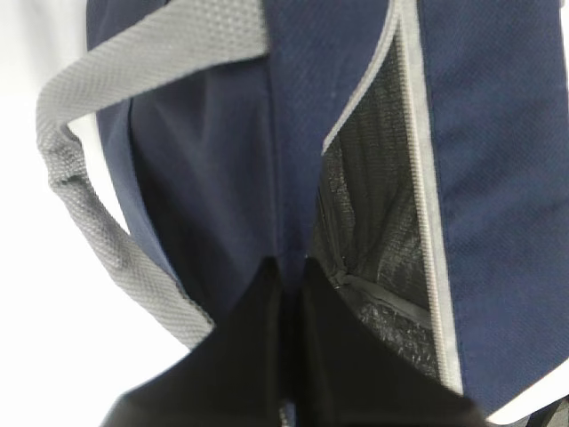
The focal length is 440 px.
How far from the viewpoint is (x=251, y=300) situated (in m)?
0.09

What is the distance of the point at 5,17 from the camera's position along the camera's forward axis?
0.853 ft

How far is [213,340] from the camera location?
0.08 metres

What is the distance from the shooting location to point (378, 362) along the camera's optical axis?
7.2 cm

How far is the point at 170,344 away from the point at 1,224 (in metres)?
0.14

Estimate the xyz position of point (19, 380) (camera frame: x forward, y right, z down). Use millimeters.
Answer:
(284, -171, 117)

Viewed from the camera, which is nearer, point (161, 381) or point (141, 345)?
point (161, 381)

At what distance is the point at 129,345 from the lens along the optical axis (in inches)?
12.08

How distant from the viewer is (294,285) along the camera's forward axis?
0.11 metres

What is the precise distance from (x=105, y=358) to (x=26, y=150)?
0.15 metres

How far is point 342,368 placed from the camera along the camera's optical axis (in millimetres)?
68

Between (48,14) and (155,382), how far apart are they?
0.27 metres

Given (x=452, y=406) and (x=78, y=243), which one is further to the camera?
(x=78, y=243)

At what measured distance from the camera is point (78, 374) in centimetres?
29.7

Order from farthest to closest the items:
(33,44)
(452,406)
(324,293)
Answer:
(33,44), (324,293), (452,406)

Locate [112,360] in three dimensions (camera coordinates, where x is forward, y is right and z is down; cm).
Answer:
(30.4, -11.9, 11.2)

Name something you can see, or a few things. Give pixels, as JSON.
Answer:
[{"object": "grey handle", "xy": [70, 167]}]
